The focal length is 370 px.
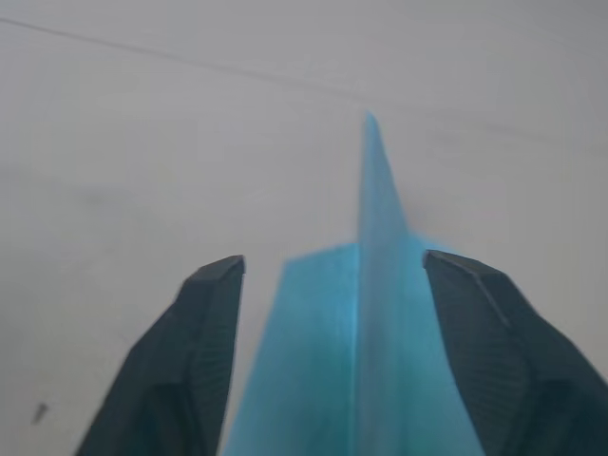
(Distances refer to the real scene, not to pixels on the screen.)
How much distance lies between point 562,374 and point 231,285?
6.4 centimetres

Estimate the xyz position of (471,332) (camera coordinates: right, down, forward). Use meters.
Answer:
(0.033, 0.021, 0.073)

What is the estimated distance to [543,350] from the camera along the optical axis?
0.198ft

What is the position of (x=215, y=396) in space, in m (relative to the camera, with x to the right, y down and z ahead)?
(-0.017, 0.032, 0.069)

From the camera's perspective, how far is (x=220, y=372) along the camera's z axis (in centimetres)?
7.3

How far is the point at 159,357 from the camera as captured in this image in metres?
0.06

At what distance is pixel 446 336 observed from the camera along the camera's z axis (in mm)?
85

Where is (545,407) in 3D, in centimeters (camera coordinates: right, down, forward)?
(3.9, 2.9, 5.8)

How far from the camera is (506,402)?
6.3 cm

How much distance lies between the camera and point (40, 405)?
5.12 inches

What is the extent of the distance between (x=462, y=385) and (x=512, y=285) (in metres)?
0.02

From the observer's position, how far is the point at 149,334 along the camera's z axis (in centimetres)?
6.5

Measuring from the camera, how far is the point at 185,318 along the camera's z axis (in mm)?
67

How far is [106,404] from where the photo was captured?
57 millimetres
